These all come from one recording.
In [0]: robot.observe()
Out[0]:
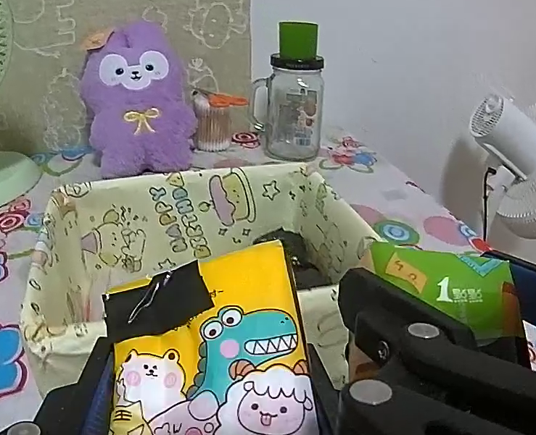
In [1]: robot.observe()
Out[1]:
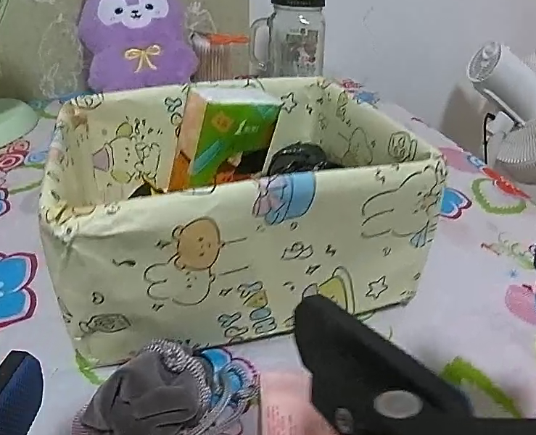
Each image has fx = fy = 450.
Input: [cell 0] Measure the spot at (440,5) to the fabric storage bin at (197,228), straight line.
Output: 68.4 centimeters
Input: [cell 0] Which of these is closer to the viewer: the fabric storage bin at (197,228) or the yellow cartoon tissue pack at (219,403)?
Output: the yellow cartoon tissue pack
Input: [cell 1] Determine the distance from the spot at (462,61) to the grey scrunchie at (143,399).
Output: 91.9 centimeters
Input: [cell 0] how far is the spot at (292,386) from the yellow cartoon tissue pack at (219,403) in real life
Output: 1.6 centimeters
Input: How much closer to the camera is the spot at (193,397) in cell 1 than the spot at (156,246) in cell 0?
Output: 16.1 centimeters
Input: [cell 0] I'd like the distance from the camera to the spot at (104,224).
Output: 31.2 centimeters
